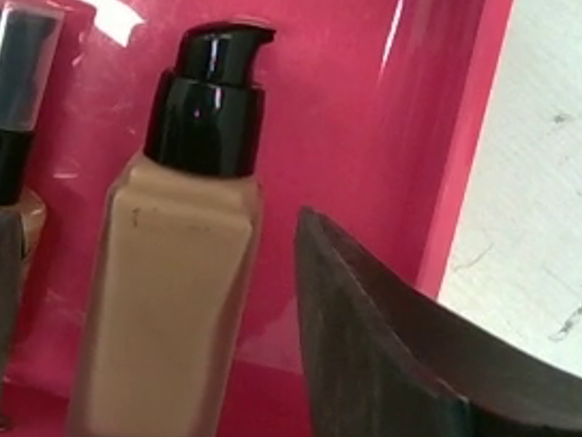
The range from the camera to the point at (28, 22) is 168 millimeters.
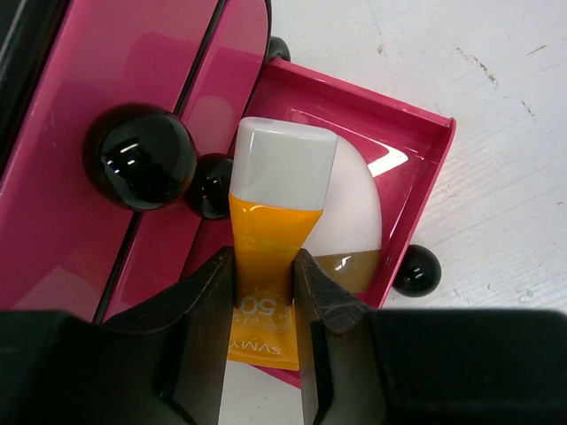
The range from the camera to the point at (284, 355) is 154 millimeters.
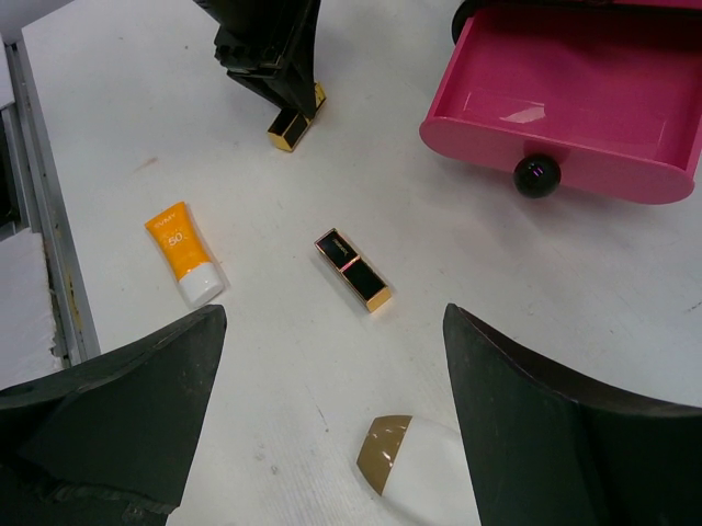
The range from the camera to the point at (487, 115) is 330 millimeters.
